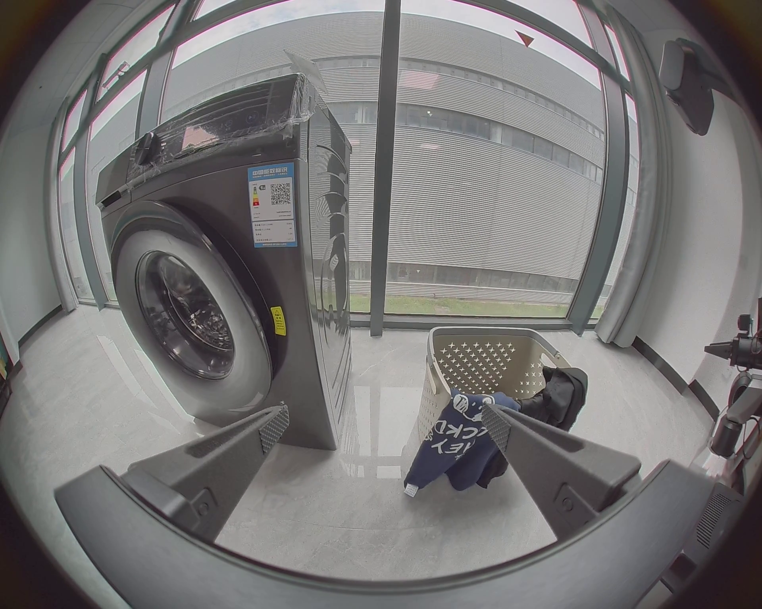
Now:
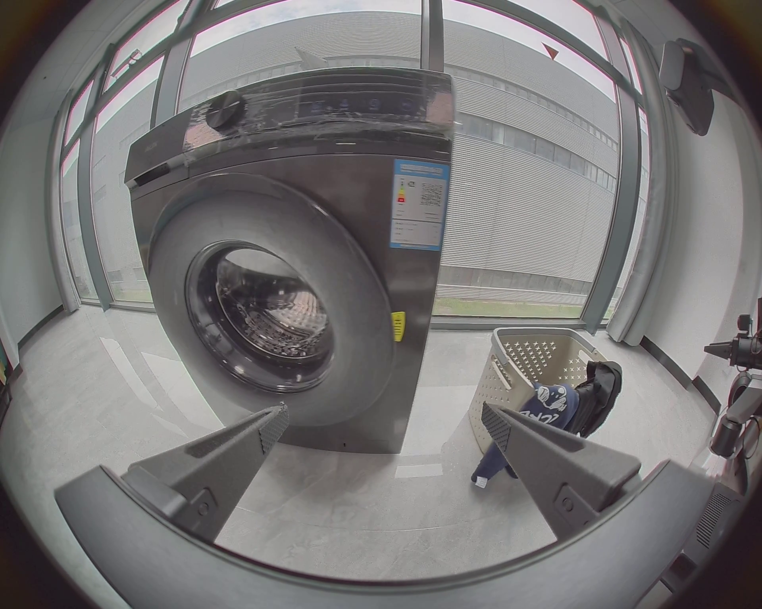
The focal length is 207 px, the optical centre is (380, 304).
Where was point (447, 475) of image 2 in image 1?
[382, 478]
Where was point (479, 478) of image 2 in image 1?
[408, 486]
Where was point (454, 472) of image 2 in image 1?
[390, 476]
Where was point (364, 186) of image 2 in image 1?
[229, 196]
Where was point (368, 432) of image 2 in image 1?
[296, 425]
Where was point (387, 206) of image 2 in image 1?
[247, 211]
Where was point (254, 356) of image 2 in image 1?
[196, 347]
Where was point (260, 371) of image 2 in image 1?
[199, 360]
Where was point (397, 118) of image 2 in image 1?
[244, 133]
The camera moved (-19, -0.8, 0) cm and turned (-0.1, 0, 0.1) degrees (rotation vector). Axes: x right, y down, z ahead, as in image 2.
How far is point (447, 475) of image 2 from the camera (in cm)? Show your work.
Match in image 1: (382, 478)
Lens distortion: too large to triangulate
Depth by eye ≈ 48.0 cm
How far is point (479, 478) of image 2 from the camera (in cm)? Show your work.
Match in image 1: (408, 486)
Lens distortion: too large to triangulate
Depth by eye ≈ 41.4 cm
